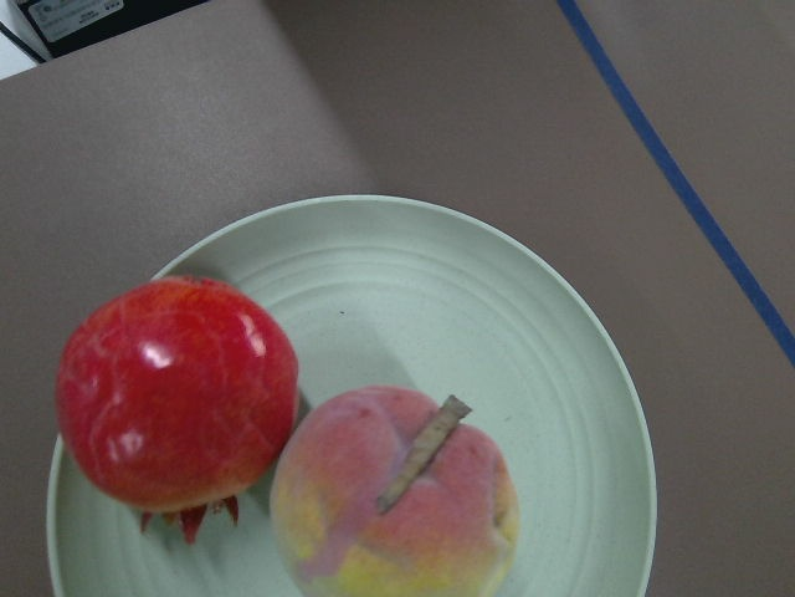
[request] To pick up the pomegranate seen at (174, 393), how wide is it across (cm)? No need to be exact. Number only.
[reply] 8
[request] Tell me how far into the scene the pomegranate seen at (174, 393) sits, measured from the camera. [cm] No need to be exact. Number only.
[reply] 17
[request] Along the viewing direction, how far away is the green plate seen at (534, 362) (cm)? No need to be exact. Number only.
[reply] 26
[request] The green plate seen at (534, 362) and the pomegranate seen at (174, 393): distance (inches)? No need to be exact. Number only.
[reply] 6
